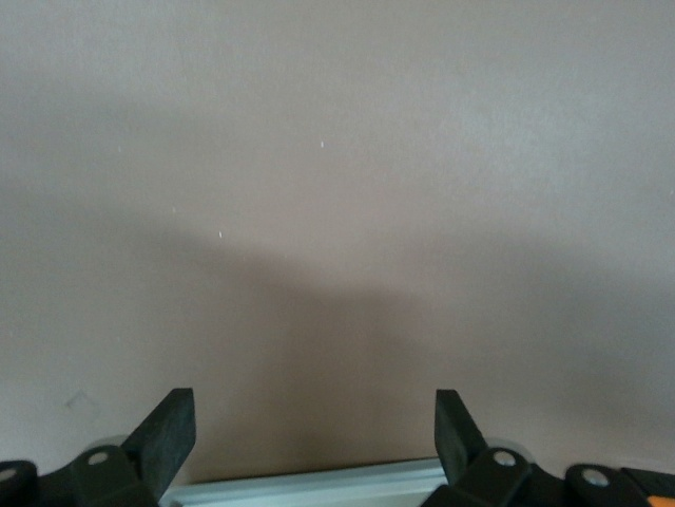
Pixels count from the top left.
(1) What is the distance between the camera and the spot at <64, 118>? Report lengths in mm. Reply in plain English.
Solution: Seen from the camera, the spot at <64, 118> lies at a depth of 261 millimetres.
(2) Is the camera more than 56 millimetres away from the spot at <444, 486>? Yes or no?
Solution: Yes.
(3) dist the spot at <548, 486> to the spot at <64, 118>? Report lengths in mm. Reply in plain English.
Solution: The estimated distance from the spot at <64, 118> to the spot at <548, 486> is 316 millimetres.
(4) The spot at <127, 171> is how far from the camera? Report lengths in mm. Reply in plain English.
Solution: Measured from the camera, the spot at <127, 171> is 273 millimetres away.
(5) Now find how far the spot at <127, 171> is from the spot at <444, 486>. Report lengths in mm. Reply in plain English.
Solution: From the spot at <444, 486> to the spot at <127, 171> it is 271 millimetres.
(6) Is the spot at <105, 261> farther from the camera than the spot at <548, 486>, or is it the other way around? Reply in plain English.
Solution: Comparing the spot at <105, 261> with the spot at <548, 486>, the object at greater depth is the spot at <105, 261>.
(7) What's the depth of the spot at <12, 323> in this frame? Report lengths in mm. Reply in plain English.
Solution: The depth of the spot at <12, 323> is 299 millimetres.
